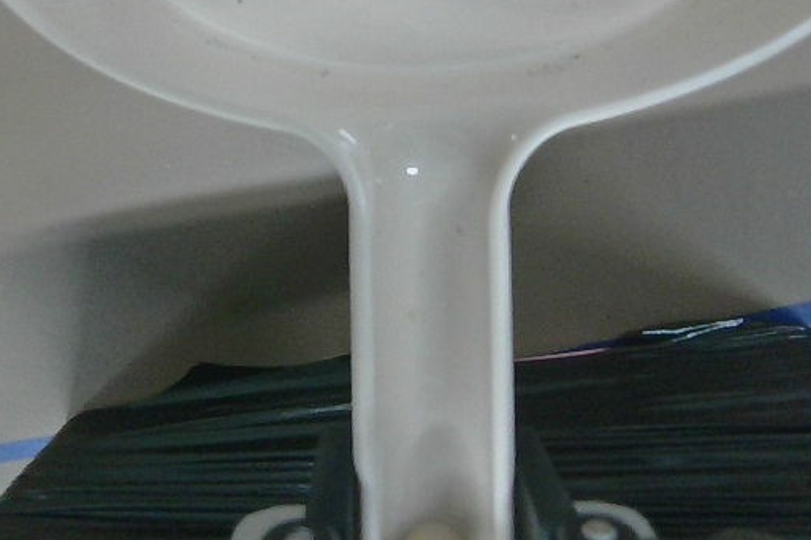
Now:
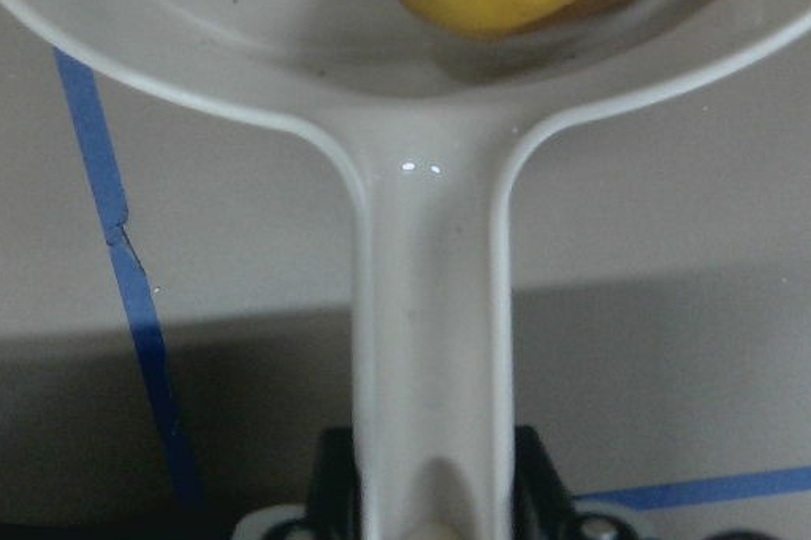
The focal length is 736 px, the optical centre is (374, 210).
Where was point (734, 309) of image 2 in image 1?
out of view
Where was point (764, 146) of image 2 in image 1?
out of view
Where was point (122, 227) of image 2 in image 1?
hidden
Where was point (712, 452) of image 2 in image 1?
out of view
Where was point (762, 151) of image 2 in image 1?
out of view
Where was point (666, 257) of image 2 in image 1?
out of view
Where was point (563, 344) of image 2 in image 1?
[772, 154]
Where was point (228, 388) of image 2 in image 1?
hidden
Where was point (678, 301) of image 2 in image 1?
out of view
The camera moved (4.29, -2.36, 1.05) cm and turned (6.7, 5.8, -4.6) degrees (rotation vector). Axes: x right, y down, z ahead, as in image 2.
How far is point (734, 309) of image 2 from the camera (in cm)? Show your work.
Same point in image 1: out of view, so can't triangulate
Depth: about 23.4 cm
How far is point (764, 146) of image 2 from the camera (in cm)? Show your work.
Same point in image 1: out of view, so can't triangulate
Depth: about 21.9 cm
